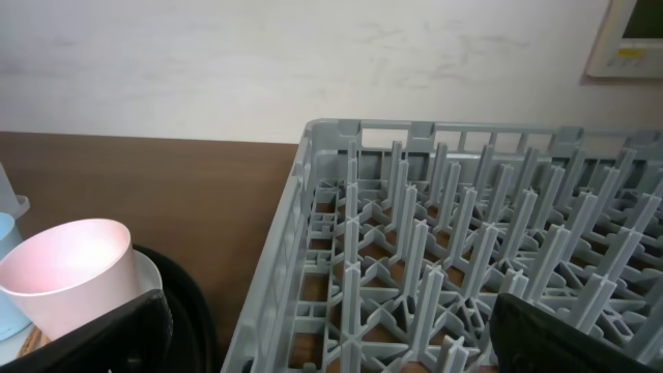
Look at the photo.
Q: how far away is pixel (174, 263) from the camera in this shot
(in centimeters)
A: 32.5
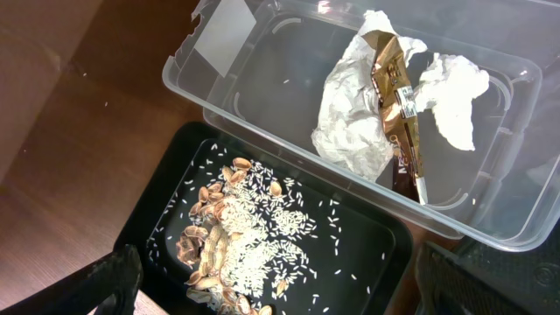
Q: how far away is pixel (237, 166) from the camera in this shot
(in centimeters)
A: 33.8
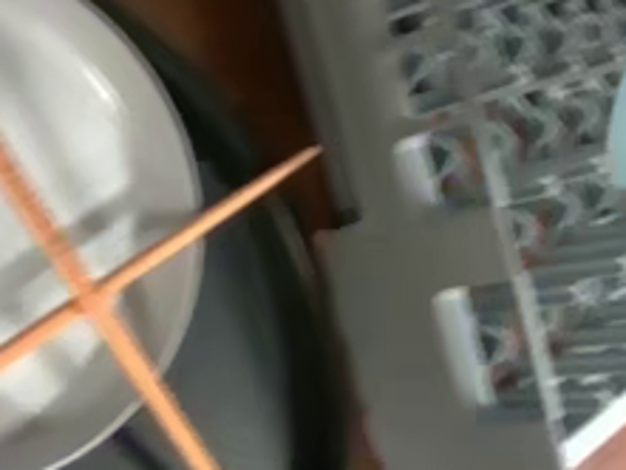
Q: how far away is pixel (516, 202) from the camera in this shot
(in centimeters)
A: 55.9
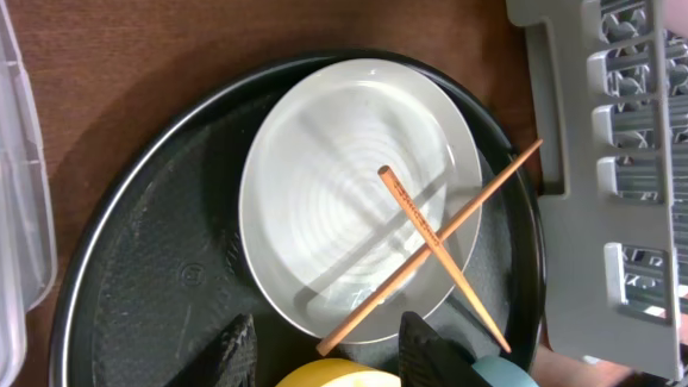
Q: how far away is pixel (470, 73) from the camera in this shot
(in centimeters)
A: 32.5
